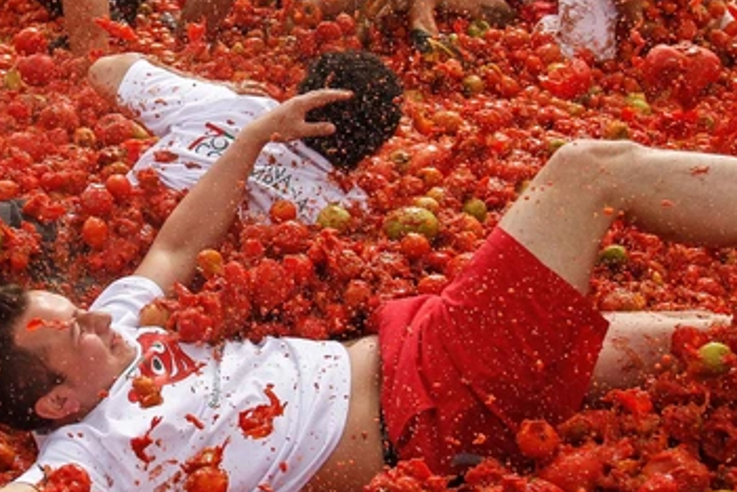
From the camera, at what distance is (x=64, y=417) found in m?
3.42

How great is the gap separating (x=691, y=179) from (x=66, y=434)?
6.39 feet

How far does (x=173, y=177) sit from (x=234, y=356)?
1.12m

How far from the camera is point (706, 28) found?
690 cm

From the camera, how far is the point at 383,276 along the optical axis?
14.2 ft

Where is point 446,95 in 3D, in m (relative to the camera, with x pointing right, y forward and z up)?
(0.39, 6.15, 0.77)

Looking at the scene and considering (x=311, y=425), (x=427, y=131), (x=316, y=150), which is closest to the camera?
(x=311, y=425)

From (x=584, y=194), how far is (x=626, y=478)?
807 mm

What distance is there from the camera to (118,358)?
355 cm

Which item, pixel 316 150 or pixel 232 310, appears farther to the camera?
pixel 316 150

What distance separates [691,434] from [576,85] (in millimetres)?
2938

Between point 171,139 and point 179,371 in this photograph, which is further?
point 171,139

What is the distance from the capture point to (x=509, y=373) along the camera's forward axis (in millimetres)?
3450

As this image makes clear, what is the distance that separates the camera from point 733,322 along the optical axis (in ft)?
11.9

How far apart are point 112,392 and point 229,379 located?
359 millimetres

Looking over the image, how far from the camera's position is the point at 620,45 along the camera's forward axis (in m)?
6.65

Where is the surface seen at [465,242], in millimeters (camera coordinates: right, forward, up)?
(371, 4636, 11)

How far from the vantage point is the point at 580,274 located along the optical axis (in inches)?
135

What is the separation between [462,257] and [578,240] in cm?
110

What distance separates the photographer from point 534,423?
3.49 meters

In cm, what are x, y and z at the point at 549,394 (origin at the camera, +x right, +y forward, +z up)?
(53, 351, -44)

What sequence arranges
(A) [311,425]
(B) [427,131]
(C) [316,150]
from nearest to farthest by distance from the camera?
1. (A) [311,425]
2. (C) [316,150]
3. (B) [427,131]

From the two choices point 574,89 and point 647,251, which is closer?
point 647,251
